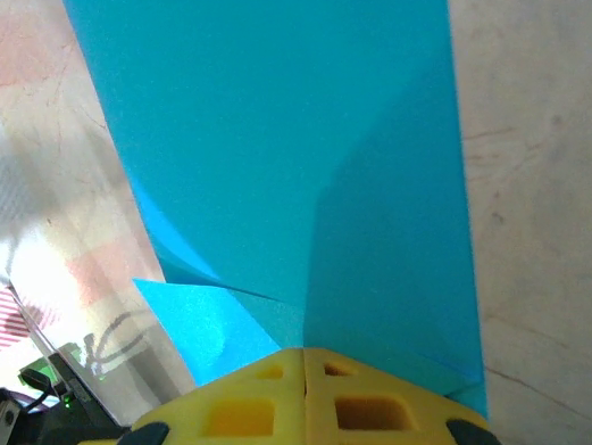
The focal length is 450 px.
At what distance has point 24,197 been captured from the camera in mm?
268

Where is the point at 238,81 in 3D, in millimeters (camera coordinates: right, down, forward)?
(-10, -23, 73)

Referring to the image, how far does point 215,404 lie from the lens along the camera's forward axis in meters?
0.071

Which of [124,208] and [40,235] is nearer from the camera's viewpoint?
[124,208]

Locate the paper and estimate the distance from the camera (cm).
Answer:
(271,113), 7.0 cm

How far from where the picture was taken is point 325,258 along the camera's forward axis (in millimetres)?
75

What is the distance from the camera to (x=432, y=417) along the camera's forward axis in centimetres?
6.4

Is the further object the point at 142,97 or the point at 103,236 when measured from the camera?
the point at 103,236

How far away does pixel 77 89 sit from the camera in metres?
0.132

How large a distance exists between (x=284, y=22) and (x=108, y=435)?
6.97 inches

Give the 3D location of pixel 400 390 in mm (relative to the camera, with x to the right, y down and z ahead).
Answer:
(17, 27, 72)

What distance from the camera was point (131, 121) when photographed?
110 mm

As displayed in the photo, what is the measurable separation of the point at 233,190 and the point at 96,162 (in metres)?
0.080

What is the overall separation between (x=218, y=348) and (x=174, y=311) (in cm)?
2.4

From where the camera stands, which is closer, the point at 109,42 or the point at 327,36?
the point at 327,36

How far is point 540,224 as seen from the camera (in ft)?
0.157

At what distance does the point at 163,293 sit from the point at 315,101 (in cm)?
10.3

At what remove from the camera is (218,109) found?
8.0cm
